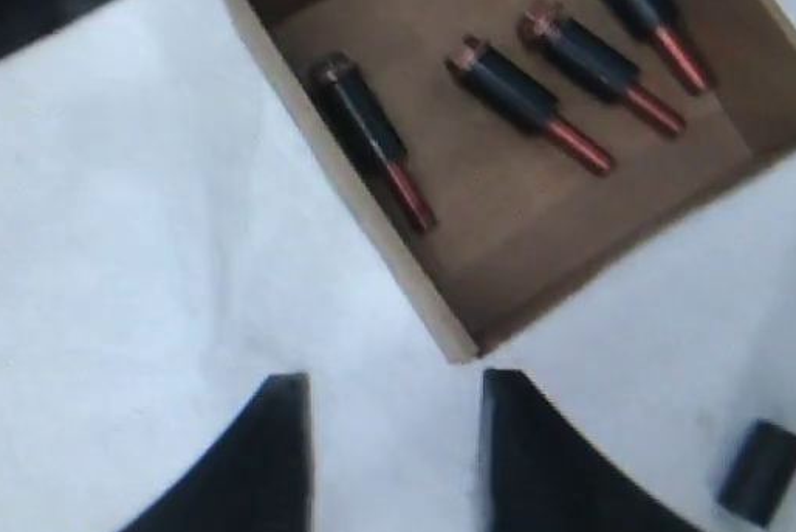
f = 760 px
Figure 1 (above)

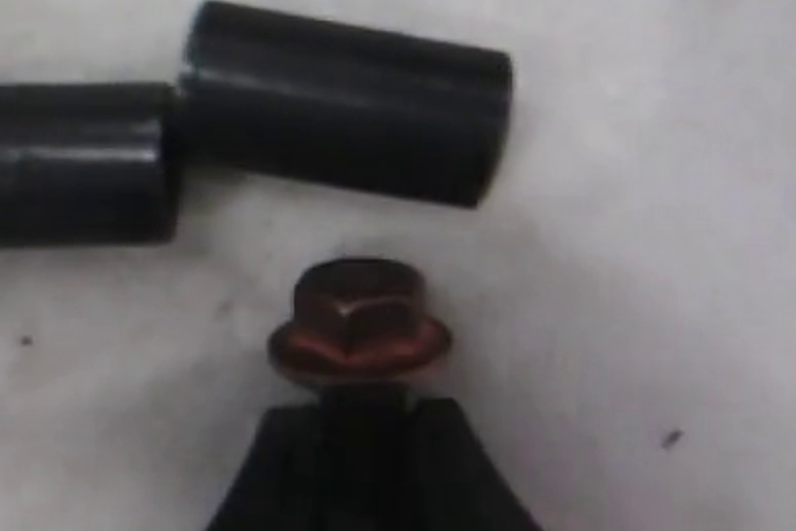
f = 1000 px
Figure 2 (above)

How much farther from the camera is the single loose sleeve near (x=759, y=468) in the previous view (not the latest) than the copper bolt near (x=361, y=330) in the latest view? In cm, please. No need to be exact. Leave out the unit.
17
